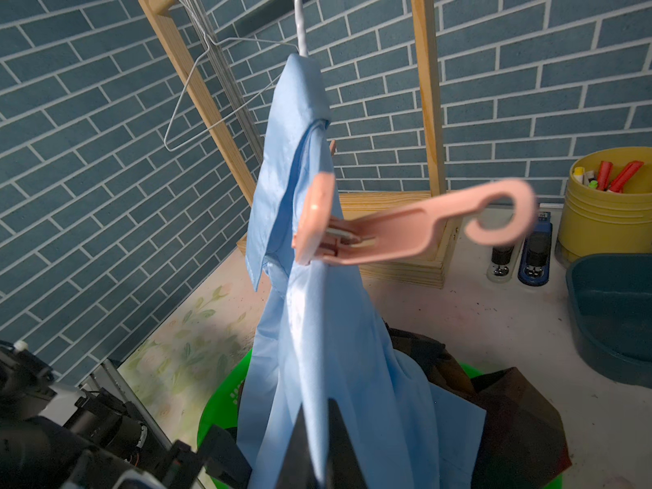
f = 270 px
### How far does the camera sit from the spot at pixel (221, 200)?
90.5 centimetres

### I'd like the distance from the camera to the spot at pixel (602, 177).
42.9 centimetres

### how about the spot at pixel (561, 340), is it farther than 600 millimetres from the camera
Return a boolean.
false

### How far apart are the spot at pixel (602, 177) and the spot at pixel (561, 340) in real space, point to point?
23.3 centimetres

